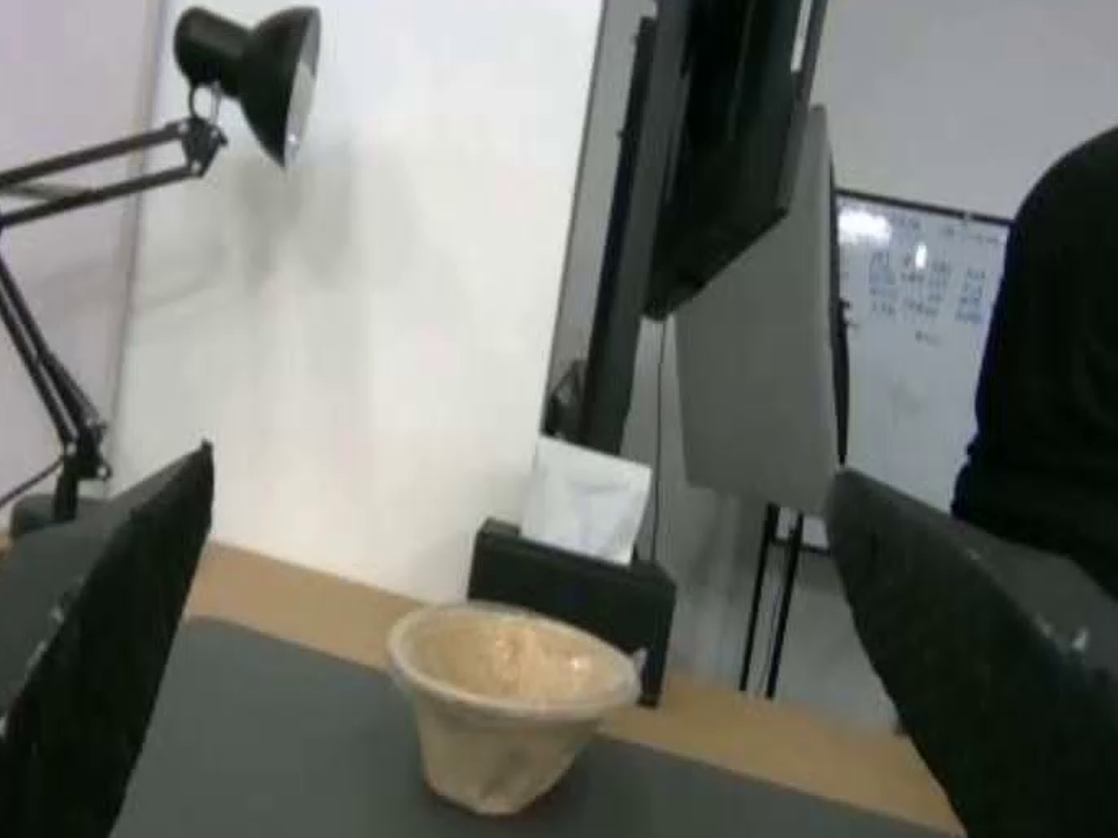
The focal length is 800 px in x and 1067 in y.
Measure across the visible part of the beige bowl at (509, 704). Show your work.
Actual size ~ 13.1 cm
Opposite edges: (414, 613), (570, 762)
Apparent size = sqrt((570 - 414)**2 + (762 - 613)**2) = 216 px
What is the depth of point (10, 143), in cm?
96.7
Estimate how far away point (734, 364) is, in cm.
201.3
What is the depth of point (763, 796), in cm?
60.5
